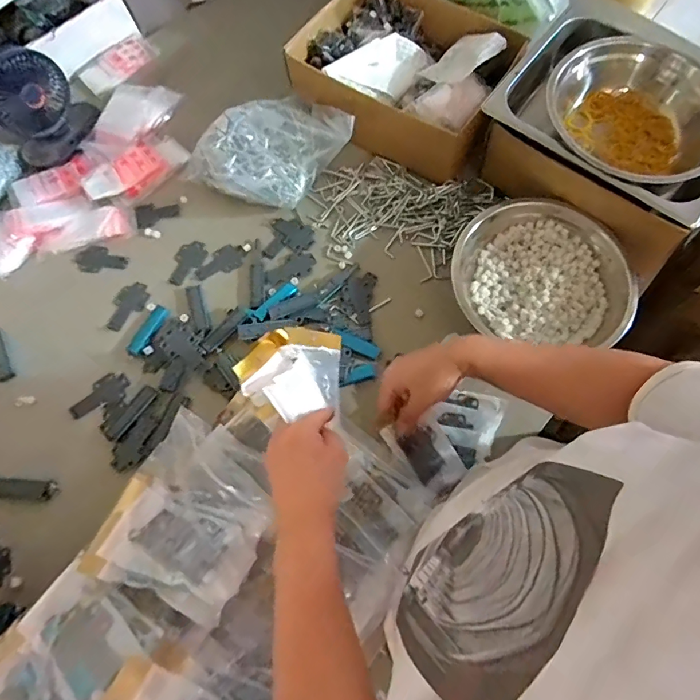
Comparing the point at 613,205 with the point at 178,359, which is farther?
the point at 178,359

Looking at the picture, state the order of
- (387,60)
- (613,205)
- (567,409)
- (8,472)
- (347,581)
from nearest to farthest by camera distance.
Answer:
(567,409) → (347,581) → (613,205) → (8,472) → (387,60)

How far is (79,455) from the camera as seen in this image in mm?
651

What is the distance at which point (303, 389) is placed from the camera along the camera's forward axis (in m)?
0.508

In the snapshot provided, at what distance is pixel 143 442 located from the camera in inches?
25.81

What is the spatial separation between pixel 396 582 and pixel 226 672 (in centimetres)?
17.0

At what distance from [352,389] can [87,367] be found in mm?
368

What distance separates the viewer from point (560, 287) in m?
0.627

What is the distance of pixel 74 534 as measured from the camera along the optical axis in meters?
0.617

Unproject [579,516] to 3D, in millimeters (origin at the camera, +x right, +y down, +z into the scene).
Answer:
(143, 102, 276)

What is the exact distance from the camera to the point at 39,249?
2.441ft

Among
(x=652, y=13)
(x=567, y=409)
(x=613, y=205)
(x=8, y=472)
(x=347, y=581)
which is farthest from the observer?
(x=652, y=13)

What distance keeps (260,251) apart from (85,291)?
0.260 meters

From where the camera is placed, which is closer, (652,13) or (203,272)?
(203,272)

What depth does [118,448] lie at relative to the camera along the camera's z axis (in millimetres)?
651

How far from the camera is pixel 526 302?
641 mm

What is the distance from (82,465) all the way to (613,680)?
62.9 centimetres

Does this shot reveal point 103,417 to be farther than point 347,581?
Yes

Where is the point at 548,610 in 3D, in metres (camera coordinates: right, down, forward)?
(0.115, 0.146, 0.261)

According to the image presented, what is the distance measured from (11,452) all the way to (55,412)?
0.062 meters

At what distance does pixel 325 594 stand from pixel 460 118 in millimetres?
638

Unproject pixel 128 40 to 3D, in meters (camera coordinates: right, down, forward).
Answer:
(-0.401, -0.574, 0.859)

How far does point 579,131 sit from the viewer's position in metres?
0.628
